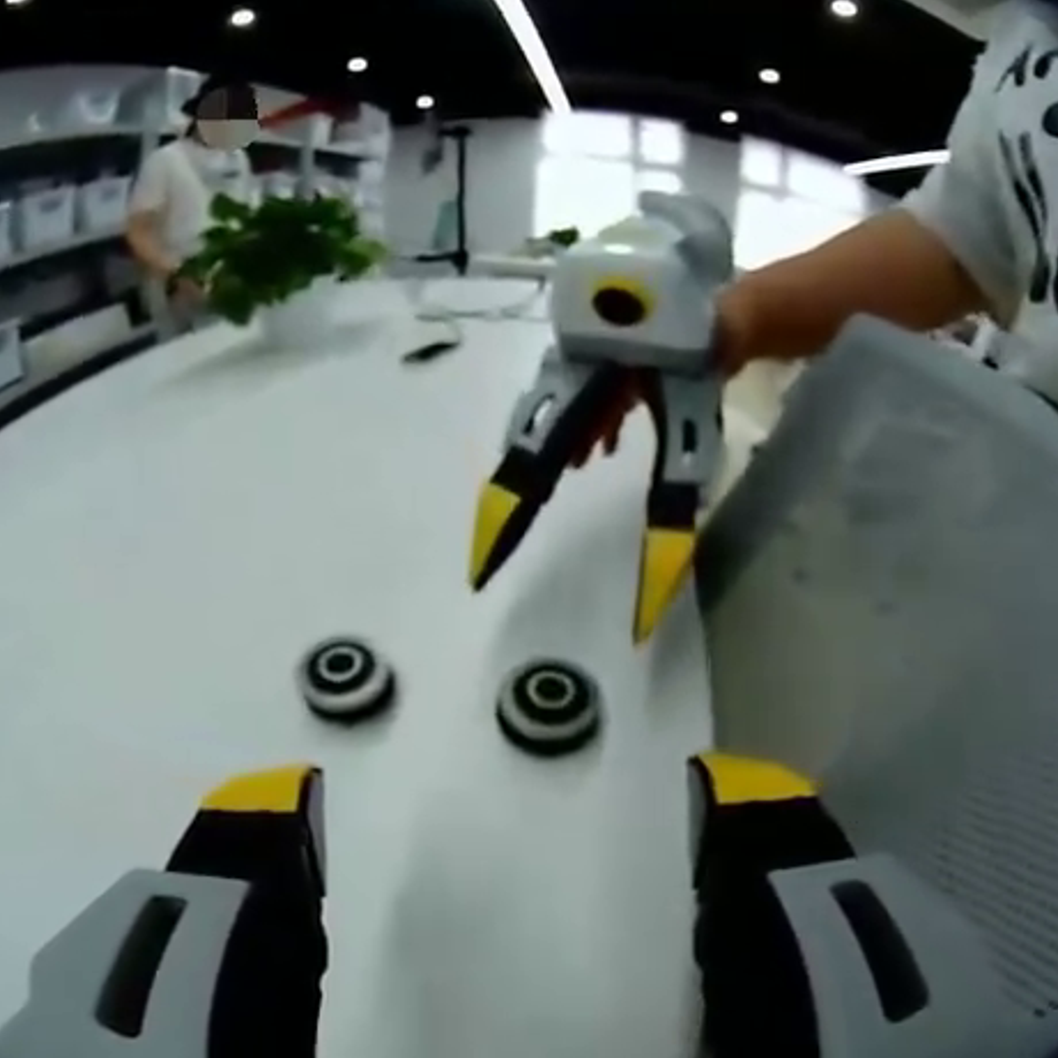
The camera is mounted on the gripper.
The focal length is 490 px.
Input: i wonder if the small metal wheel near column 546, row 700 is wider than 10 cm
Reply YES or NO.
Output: NO.
